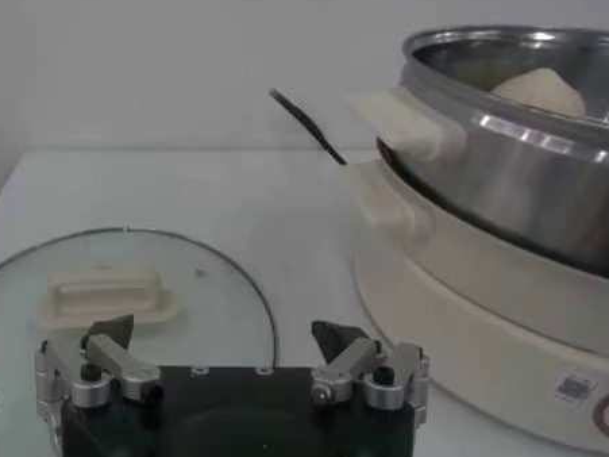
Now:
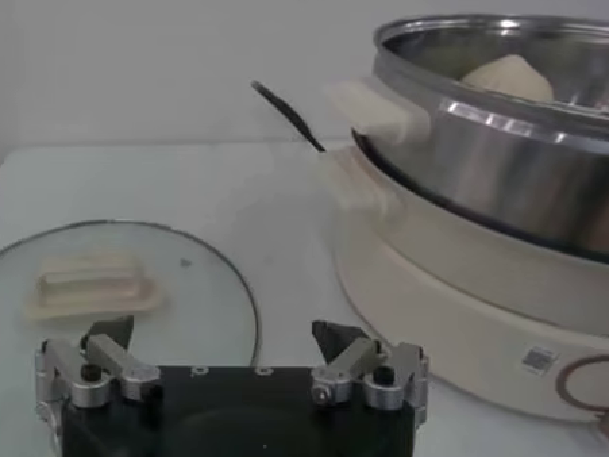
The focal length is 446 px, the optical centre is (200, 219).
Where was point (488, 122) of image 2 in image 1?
[523, 137]
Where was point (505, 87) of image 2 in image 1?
[538, 101]
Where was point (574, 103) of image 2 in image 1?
[608, 119]
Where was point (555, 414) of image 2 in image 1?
[592, 446]
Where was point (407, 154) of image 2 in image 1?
[436, 169]
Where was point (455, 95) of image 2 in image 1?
[489, 108]
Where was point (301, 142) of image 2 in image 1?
[318, 151]
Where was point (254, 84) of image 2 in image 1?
[272, 92]
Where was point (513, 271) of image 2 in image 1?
[549, 293]
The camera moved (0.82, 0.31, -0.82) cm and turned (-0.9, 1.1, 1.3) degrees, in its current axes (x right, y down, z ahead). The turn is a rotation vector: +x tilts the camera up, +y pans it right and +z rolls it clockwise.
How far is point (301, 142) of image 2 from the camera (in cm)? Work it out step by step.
Same point in image 1: (318, 151)
Lens distortion: small
Corrected for the turn = (318, 151) rotated by (0.9, -1.1, -1.3) degrees = (308, 142)
Parallax in x = 308 - 301 = 7 px, too small to triangulate
Estimated depth ~ 69.6 cm
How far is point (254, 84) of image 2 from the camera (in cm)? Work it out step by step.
Same point in image 1: (272, 92)
Lens distortion: small
Corrected for the turn = (272, 92) rotated by (0.9, -1.1, -1.3) degrees = (261, 83)
Parallax in x = 261 - 254 = 7 px, too small to triangulate
Estimated depth ~ 61.8 cm
